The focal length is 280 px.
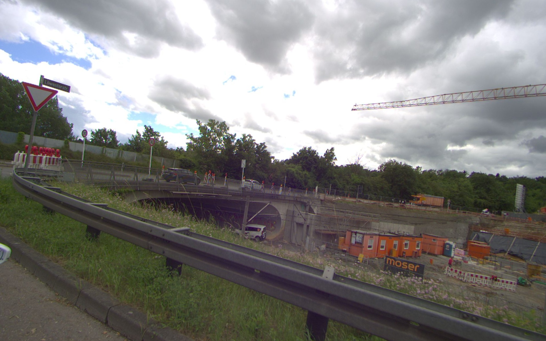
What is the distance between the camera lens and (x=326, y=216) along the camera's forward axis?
35413mm

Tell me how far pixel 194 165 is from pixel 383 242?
96.8 ft

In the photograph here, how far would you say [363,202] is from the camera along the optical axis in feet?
191

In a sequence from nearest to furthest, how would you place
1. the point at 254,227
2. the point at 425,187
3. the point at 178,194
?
the point at 178,194, the point at 254,227, the point at 425,187

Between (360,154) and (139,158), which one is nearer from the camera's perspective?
(139,158)

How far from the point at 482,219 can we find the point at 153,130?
264 ft

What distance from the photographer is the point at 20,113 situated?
4233 centimetres

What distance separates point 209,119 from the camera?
50003 mm

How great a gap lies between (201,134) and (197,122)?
3.47 meters

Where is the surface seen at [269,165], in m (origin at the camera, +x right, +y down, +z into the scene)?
(-1.00, -2.63, 60.40)

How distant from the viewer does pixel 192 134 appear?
155 ft

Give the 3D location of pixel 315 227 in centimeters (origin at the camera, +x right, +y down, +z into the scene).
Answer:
(541, 619, 3665)

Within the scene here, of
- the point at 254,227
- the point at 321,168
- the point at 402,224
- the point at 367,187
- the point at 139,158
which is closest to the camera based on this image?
the point at 254,227

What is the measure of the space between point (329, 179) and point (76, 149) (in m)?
49.6

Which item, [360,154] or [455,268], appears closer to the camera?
[455,268]

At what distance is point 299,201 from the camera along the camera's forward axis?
134 ft

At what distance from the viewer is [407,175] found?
73283mm

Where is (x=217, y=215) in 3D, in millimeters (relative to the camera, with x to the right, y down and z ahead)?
(-8178, 5157, 40387)

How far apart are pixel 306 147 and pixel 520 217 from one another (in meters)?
52.2

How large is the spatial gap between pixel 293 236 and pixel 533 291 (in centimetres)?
2659

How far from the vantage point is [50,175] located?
9.63 meters

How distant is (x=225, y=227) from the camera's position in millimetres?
38984
